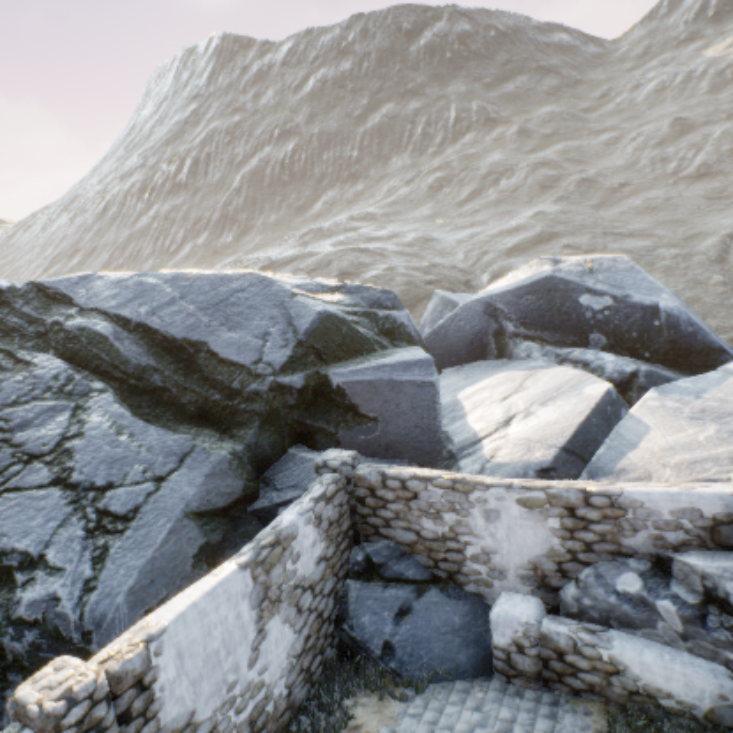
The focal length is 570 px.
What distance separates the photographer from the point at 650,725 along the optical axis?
8.28m

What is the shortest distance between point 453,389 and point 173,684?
11.5 m

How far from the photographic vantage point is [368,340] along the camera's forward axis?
15.6 metres

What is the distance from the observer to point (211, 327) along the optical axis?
13.5 metres

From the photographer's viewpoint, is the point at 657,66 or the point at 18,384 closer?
the point at 18,384

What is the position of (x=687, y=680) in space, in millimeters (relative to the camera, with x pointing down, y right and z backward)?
(4230, 4264, -8192)

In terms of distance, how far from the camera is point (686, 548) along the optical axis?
28.4 ft

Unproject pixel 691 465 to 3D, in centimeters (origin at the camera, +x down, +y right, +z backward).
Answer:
(176, 573, -1088)

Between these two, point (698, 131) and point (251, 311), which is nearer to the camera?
point (251, 311)

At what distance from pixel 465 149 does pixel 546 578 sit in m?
68.5

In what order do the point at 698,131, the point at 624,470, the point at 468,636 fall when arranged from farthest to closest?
1. the point at 698,131
2. the point at 624,470
3. the point at 468,636

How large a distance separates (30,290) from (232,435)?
752 centimetres

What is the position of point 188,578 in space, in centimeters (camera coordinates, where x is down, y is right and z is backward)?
(366, -312, -950)

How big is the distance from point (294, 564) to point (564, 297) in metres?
12.4

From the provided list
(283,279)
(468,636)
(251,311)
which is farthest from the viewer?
(283,279)

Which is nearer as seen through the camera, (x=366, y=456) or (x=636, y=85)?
(x=366, y=456)

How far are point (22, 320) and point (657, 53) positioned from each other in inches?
3612

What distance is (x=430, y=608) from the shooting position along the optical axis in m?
9.88

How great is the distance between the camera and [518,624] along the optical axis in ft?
29.2

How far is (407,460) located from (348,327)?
4141 mm

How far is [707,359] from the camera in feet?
52.7

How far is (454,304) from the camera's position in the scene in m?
21.6

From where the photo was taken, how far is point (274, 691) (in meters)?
8.21
